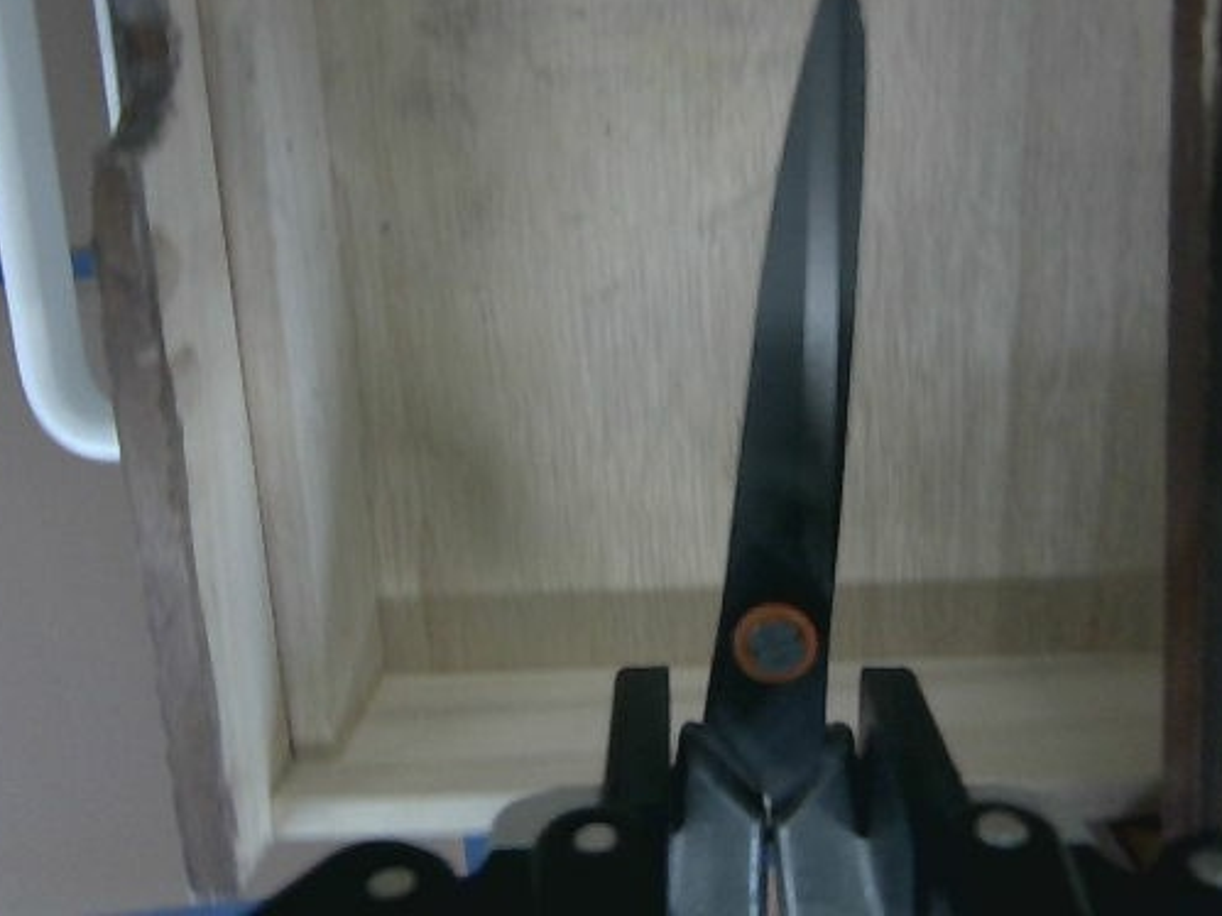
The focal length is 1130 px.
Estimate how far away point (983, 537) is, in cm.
27.3
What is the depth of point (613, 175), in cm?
25.6
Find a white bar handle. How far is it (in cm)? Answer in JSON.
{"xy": [67, 400], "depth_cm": 23.3}
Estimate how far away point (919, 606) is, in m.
0.28
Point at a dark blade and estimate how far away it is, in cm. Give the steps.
Location: (770, 713)
Opposite edges: (759, 793), (818, 1)
Size in pixels = √((818 − 759)² + (793 − 1)²) = 794 px
Real size ≈ 9.9 cm
Distance from the camera = focal length × real size / size in pixels = 1130 × 9.9 / 794 = 14.1 cm
